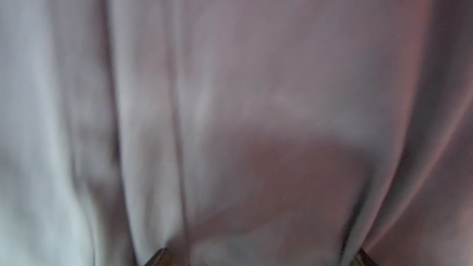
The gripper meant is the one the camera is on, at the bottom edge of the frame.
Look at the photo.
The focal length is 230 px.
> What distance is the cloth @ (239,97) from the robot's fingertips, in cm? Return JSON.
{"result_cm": 6.3}
